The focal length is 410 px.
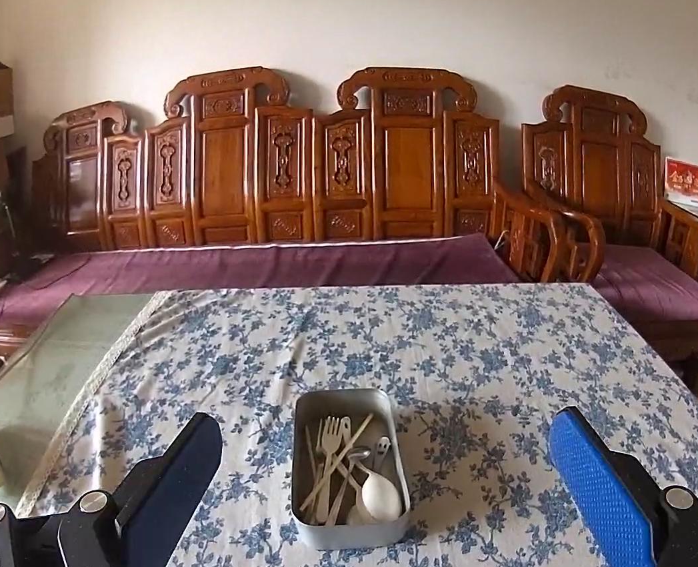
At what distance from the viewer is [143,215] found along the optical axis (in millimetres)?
1529

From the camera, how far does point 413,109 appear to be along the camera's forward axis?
141.2 centimetres

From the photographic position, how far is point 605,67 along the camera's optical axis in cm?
130.0

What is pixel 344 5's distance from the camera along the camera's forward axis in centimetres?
130.0

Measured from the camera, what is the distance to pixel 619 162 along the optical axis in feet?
4.572

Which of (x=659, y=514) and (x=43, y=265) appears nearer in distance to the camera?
(x=659, y=514)

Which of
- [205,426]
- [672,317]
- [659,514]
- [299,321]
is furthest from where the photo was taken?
[672,317]

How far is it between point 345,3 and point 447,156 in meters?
0.724

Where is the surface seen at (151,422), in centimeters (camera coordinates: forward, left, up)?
(54.0, 30.2, -20.3)

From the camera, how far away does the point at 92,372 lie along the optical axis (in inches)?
25.36

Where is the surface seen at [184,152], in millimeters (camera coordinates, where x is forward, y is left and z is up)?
(1477, 658, 516)

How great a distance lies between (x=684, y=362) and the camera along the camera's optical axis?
3.377ft

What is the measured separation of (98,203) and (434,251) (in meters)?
1.422

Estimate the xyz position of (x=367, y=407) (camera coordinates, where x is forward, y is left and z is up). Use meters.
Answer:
(0.538, -0.024, -0.168)

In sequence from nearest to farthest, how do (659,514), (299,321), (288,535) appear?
(659,514) → (288,535) → (299,321)

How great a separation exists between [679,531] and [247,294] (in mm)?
898

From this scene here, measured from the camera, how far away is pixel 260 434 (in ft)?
1.727

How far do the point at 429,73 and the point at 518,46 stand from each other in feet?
1.292

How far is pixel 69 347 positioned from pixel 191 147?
1004 mm

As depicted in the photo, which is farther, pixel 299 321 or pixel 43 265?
pixel 43 265

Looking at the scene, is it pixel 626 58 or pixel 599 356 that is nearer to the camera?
pixel 599 356

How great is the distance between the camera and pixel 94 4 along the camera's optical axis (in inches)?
49.30

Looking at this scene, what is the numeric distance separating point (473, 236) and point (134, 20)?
1.695 metres
